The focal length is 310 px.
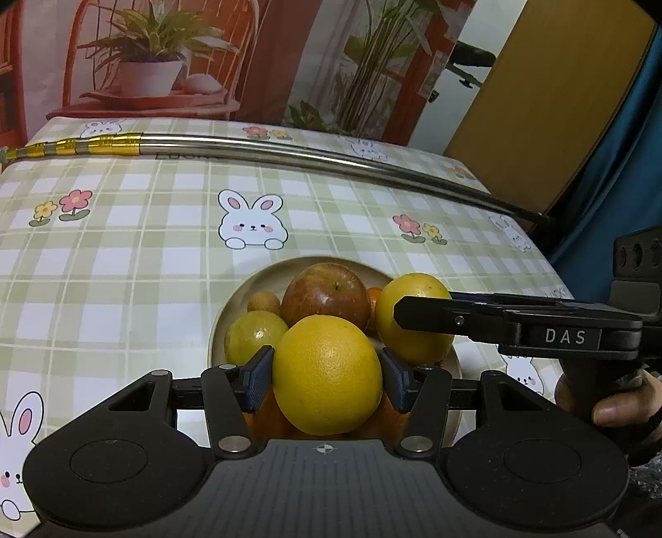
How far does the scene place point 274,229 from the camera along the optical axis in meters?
0.306

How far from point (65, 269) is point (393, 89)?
31.37 inches

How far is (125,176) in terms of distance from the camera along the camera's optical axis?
28.6cm

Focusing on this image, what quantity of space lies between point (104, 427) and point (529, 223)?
32.22 inches

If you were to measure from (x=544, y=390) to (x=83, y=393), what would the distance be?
44.2 cm

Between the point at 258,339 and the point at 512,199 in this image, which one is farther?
the point at 512,199

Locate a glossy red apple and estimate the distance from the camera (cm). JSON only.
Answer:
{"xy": [327, 296], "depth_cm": 19.0}

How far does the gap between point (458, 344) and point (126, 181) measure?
1.305ft

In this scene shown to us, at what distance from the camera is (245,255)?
0.270 m

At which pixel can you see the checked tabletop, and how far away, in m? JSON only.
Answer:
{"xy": [124, 257], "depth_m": 0.223}

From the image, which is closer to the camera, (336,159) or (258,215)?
(258,215)

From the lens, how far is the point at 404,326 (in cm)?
16.5

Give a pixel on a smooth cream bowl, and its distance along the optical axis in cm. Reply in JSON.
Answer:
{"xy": [232, 306], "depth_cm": 20.4}

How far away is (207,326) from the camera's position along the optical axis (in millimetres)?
213

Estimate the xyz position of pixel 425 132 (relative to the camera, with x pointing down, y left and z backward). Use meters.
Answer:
(-0.567, -0.382, -1.073)

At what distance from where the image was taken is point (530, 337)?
4.16 inches

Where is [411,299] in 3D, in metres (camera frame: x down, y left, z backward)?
(0.012, -0.044, -0.160)

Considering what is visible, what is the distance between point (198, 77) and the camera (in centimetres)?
51.1

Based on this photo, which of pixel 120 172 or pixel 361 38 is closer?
pixel 120 172

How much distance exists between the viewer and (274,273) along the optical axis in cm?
23.9
